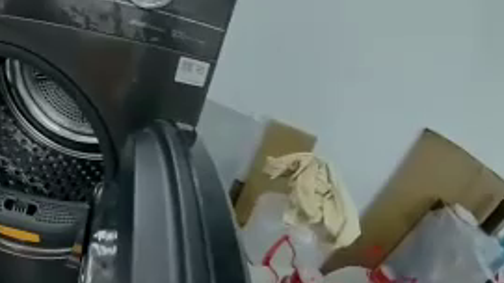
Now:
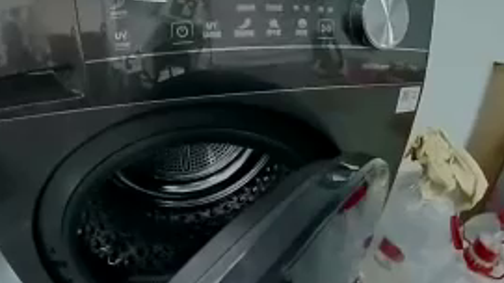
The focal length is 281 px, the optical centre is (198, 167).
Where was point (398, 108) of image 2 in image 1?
[178, 77]
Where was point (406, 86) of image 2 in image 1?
[188, 57]
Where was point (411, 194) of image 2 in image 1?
[273, 213]
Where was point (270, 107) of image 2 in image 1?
[45, 36]
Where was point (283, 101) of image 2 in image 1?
[56, 34]
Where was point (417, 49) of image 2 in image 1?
[201, 23]
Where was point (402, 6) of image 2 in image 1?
out of view
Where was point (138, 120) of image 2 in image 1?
out of view
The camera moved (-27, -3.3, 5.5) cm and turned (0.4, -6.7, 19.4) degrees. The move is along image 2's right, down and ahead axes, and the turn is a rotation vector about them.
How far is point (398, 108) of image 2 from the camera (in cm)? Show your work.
Match in image 1: (178, 77)
Lens distortion: too large to triangulate
Depth ≈ 30.7 cm
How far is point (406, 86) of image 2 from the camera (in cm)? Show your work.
Match in image 1: (188, 57)
Lens distortion: too large to triangulate
Depth ≈ 29.1 cm
